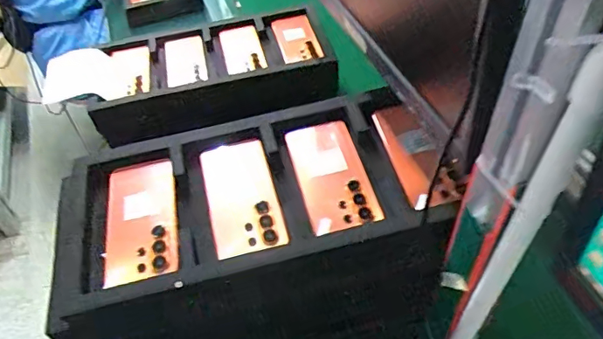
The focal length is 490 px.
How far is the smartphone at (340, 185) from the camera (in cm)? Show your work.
Edge pixels: (317, 125), (350, 228)
Actual span across the view ≈ 13.0 cm
Span in the image = √((350 − 317)² + (228 − 125)²) = 108 px
Distance from the camera = focal length × actual span ÷ span in the image = 490 × 13.0 ÷ 108 = 59.0 cm
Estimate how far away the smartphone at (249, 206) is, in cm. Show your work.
Edge pixels: (227, 144), (254, 252)
Actual span across the view ≈ 13.2 cm
Span in the image = √((254 − 227)² + (252 − 144)²) = 111 px
Distance from the camera = focal length × actual span ÷ span in the image = 490 × 13.2 ÷ 111 = 58.3 cm
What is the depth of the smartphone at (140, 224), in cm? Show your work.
Edge pixels: (139, 163), (143, 280)
Actual span across the view ≈ 13.4 cm
Span in the image = √((143 − 139)² + (280 − 163)²) = 117 px
Distance from the camera = focal length × actual span ÷ span in the image = 490 × 13.4 ÷ 117 = 56.1 cm
